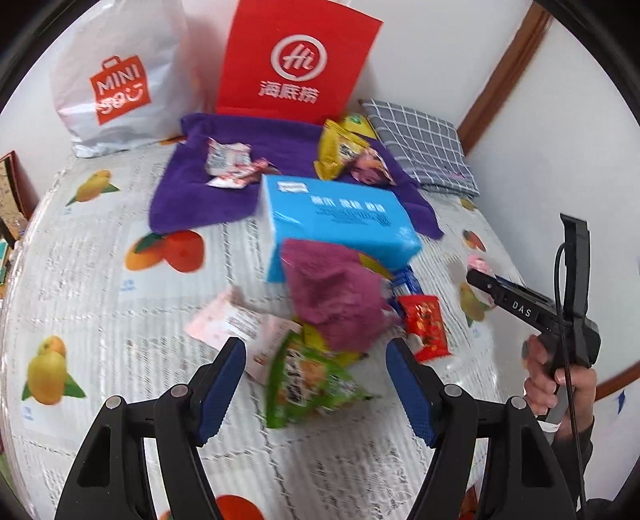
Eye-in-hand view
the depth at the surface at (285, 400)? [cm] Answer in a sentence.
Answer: The z-distance from the camera to the surface at (285, 400) is 14.7 cm.
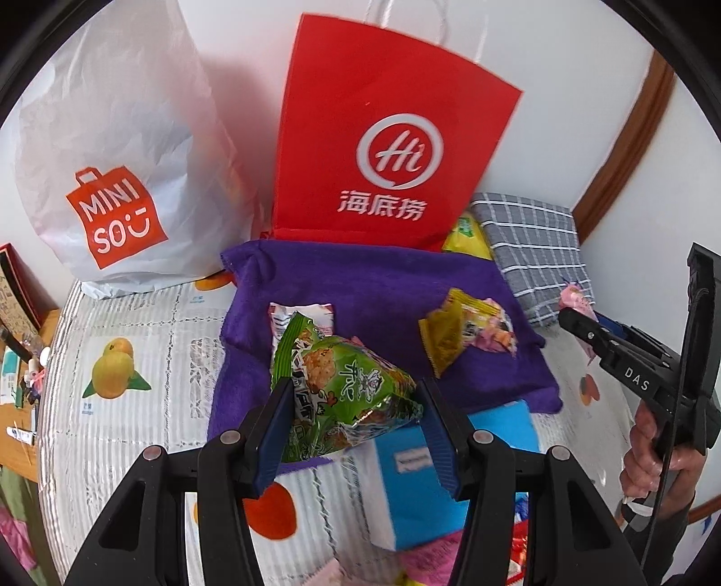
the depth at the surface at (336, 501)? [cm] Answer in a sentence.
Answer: The z-distance from the camera to the surface at (336, 501) is 18.4 cm.
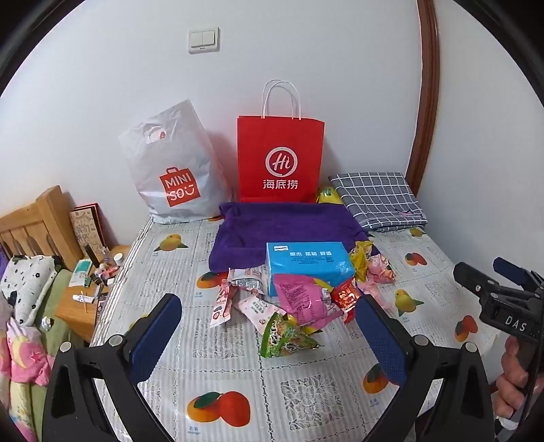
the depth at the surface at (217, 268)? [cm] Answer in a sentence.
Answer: The z-distance from the camera to the surface at (217, 268) is 40.4 cm.
